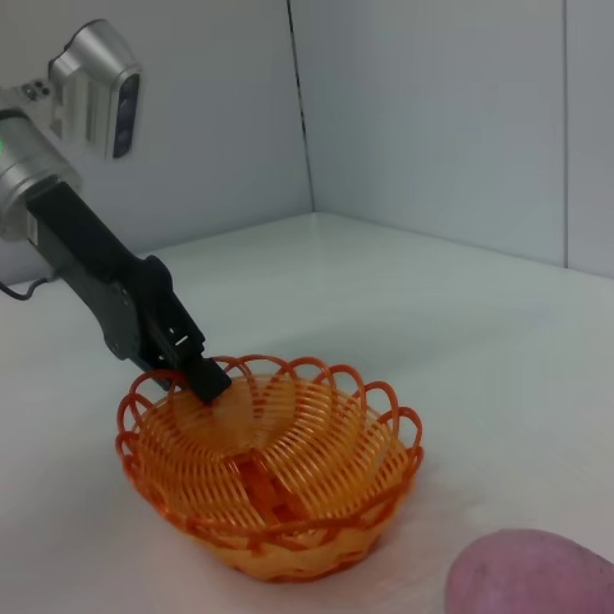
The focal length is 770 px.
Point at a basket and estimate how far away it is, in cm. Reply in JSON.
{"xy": [285, 476], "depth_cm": 36.0}
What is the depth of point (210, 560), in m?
0.323
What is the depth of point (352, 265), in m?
0.705
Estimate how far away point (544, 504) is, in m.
0.329
